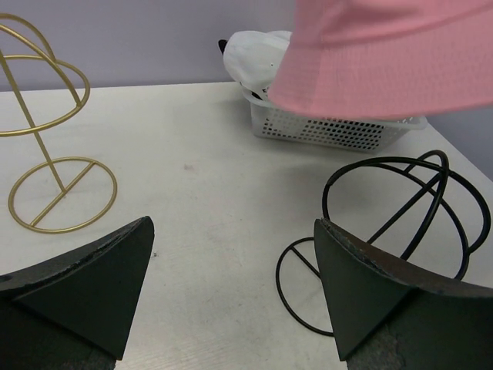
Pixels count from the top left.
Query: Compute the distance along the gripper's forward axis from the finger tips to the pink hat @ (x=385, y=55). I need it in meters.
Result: 0.132 meters
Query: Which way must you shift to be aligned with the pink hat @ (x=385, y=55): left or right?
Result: right
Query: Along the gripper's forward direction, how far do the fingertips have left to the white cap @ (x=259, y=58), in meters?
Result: 0.378 meters
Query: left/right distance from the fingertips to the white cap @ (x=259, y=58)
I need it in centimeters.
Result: 2.2 centimeters to the right
